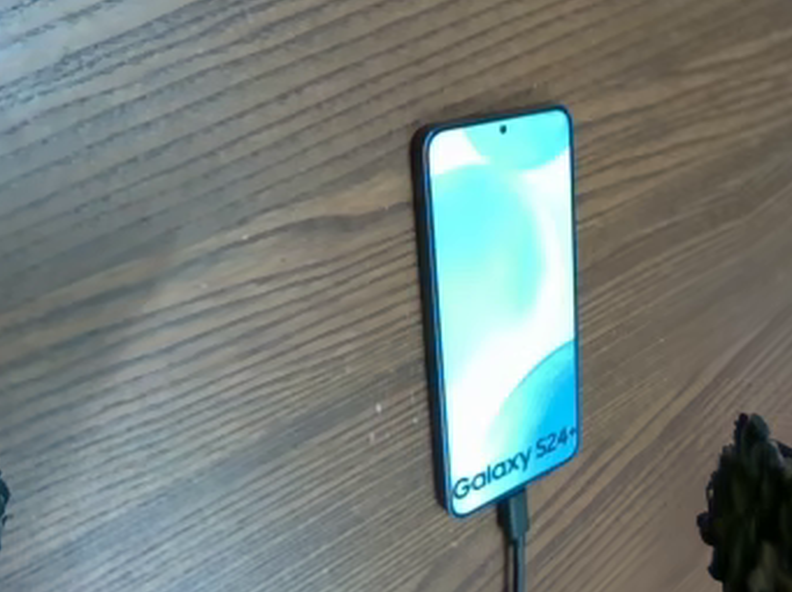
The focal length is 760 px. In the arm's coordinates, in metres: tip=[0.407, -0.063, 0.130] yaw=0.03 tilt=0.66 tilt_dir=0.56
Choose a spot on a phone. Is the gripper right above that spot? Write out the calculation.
Phone: at (495, 168)
Where the gripper would land: (85, 262)
Offset right in the image ≈ 0.148 m
Offset up in the image ≈ 0.021 m
Image right, in the arm's axes = (cos(yaw), sin(yaw)) = (cos(0.03), sin(0.03)) = (1.000, 0.030)
Image up, in the arm's axes = (-sin(yaw), cos(yaw)) = (-0.030, 1.000)
Move = offset right × image right + offset up × image up = 0.148 × (1.000, 0.030) + 0.021 × (-0.030, 1.000) = (0.147, 0.025) m
New position = tip + move = (0.407, -0.063) + (0.147, 0.025) = (0.554, -0.038) m
Length of the move = √(0.147² + 0.025²) = 0.149 m
Lined up (within 0.02 m)? 0.149 ≥ 0.02, so no
